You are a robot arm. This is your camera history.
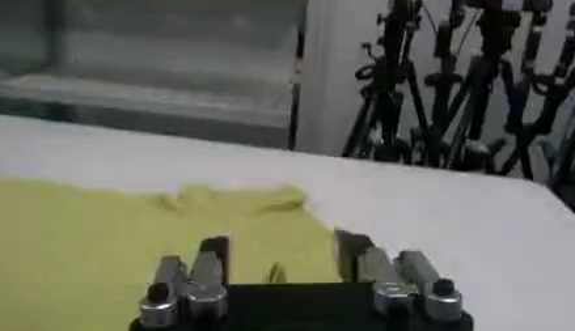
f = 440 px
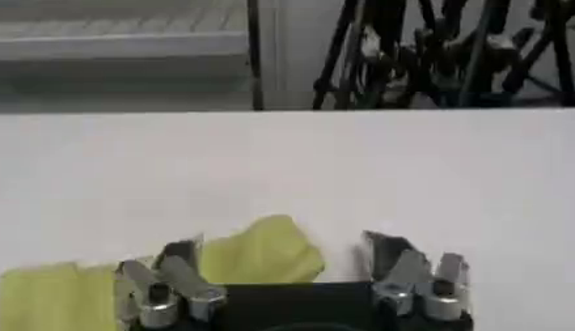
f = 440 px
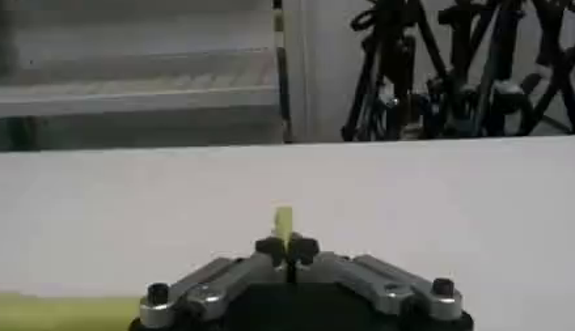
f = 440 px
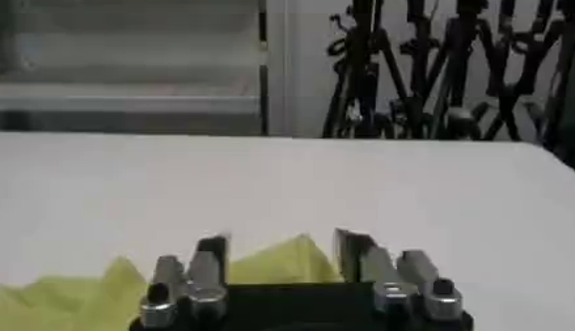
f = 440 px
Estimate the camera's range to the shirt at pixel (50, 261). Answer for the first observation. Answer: About 0.38 m.
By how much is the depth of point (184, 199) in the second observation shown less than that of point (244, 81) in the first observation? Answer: 1.18 m.
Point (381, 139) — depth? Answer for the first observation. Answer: About 1.16 m.
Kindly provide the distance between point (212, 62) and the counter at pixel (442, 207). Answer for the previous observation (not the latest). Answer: About 0.94 m.
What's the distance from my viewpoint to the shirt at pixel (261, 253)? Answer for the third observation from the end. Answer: About 0.22 m.
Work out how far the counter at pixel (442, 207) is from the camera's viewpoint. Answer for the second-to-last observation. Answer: About 0.35 m.
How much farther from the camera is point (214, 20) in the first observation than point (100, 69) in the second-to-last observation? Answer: 0.24 m.
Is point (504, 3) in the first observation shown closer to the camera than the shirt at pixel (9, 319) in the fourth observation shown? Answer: No.
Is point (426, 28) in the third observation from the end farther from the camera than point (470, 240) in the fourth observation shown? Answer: Yes.
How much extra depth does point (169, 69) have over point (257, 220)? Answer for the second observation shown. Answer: About 0.93 m.
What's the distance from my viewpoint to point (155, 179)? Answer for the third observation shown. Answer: About 0.44 m.
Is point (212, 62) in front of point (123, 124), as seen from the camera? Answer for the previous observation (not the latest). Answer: Yes.
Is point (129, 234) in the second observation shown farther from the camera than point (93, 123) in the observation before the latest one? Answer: No.
